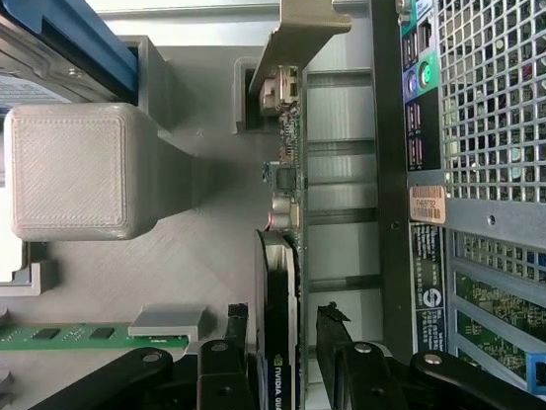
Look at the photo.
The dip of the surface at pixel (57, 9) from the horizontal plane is 90 deg.
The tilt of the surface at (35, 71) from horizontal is 89 deg.
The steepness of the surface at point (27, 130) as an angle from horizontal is 4 deg.
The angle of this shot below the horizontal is 85 deg.
